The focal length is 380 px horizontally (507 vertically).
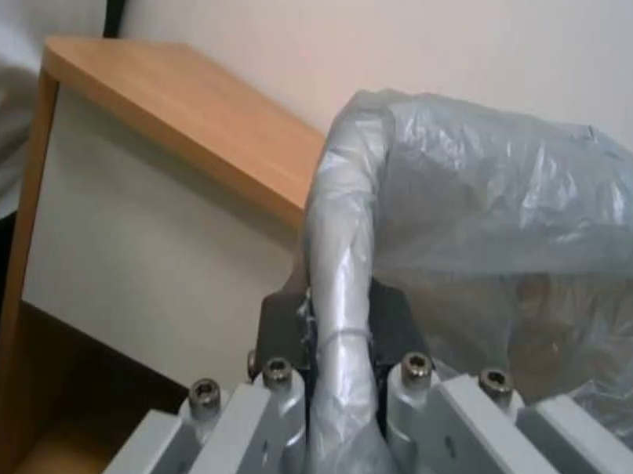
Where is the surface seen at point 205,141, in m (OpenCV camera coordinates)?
(-0.083, -0.053, 0.281)

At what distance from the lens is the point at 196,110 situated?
32.8 cm

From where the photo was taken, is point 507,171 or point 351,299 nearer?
point 351,299

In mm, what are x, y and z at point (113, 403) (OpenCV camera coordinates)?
(-295, 182, 533)

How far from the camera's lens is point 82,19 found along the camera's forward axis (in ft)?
1.436

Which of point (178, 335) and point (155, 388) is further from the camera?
point (155, 388)

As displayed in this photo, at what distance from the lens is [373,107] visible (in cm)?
15.5

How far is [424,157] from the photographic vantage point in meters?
0.156

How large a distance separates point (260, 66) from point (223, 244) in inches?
13.30

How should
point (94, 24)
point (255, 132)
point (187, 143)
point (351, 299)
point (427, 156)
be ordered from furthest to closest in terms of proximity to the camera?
point (94, 24)
point (255, 132)
point (187, 143)
point (427, 156)
point (351, 299)

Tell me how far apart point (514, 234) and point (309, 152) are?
0.297 metres

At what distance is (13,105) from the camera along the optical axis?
1.127 ft

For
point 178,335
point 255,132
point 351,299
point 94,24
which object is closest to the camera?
point 351,299

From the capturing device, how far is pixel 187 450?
85 mm

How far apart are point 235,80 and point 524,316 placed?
1.537 feet

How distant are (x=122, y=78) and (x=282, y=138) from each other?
18.0cm

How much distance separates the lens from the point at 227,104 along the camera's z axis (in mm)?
406

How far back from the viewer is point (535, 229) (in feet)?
0.569

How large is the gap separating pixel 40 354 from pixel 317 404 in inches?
15.94

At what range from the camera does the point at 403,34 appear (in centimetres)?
57.2

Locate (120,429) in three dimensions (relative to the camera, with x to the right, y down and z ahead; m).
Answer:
(-0.274, 0.203, 0.512)

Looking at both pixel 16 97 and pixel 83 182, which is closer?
pixel 83 182

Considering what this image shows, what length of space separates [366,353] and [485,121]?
0.103m
